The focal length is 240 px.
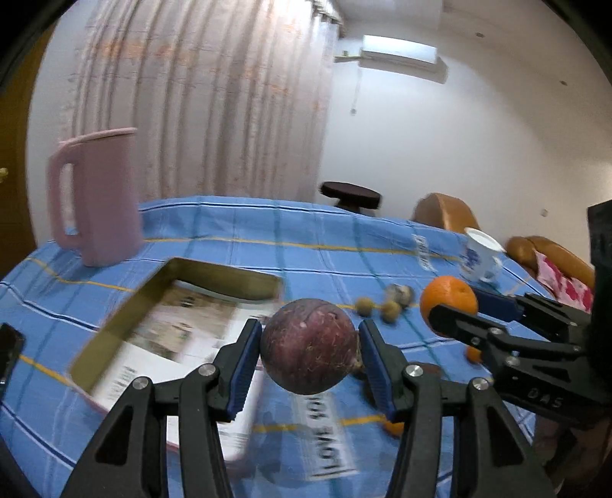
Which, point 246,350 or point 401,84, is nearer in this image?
point 246,350

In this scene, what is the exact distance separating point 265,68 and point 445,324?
1.726 metres

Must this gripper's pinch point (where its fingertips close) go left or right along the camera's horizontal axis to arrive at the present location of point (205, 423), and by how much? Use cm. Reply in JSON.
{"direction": "left", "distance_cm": 2.9}

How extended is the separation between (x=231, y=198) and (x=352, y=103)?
2465 millimetres

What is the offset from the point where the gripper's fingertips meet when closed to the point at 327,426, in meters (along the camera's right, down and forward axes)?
(0.015, 0.094, 0.024)

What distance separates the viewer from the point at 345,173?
2.542m

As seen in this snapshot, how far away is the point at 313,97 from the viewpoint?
6.246 ft

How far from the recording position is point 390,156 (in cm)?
229.0

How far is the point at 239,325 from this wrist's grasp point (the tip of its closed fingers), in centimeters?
13.8

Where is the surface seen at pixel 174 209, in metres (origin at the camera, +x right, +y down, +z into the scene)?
(-0.263, -0.108, 0.403)

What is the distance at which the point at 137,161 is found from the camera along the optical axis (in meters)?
0.757

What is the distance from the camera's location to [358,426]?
0.156 m

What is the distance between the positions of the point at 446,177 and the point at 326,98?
157.6cm

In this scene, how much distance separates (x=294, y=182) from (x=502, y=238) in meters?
2.494

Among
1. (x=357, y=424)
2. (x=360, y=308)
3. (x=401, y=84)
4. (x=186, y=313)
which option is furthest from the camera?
(x=401, y=84)

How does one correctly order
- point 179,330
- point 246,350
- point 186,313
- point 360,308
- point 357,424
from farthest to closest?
point 360,308
point 186,313
point 179,330
point 357,424
point 246,350

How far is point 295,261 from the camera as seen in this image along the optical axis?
38.3 cm

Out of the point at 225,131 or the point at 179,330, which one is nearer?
the point at 179,330

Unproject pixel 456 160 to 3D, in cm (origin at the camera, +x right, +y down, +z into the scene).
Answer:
(160.6, -112.2, 201.0)

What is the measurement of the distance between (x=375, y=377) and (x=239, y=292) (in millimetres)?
216

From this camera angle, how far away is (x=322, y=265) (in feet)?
1.266

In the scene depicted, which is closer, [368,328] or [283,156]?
[368,328]

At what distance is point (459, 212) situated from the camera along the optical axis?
127.0 centimetres

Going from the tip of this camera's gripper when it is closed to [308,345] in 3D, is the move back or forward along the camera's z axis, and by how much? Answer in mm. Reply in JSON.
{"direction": "back", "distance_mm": 33}

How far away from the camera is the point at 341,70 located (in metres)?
1.985

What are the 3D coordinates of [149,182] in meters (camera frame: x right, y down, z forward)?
(-0.709, -0.364, 0.832)

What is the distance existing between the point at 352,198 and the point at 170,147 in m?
1.606
